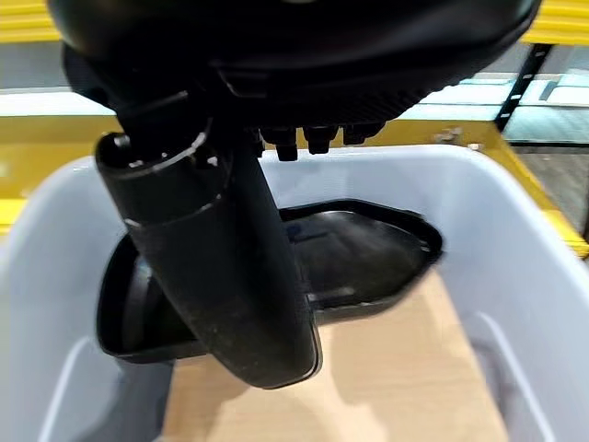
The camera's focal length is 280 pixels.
Operator: Of the surface at [259, 334] and the surface at [548, 229], which sits deeper in the scene?
Robot: The surface at [548, 229]
Operator: Of the surface at [123, 350] and the surface at [259, 179], which sits deeper in the scene?
Robot: The surface at [123, 350]
Operator: Of the surface at [471, 358] and the surface at [233, 293], which sits deeper in the scene?
Robot: The surface at [471, 358]
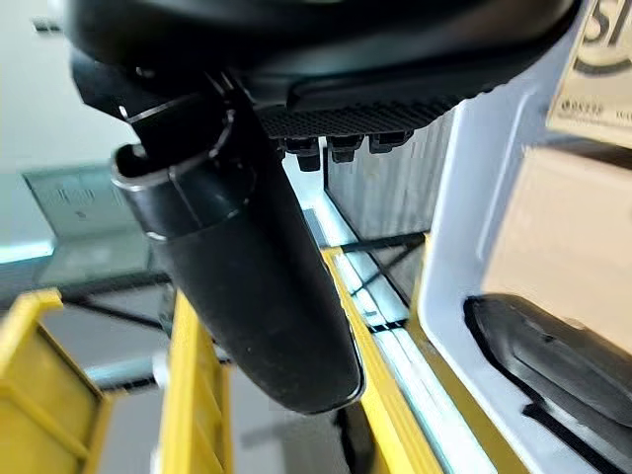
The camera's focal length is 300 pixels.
Operator: Of the surface at [299, 109] and the surface at [337, 394], which sits deeper in the scene?
Robot: The surface at [337, 394]
Operator: Of the surface at [173, 170] and the surface at [264, 374], which sits deeper in the scene?
Robot: The surface at [264, 374]
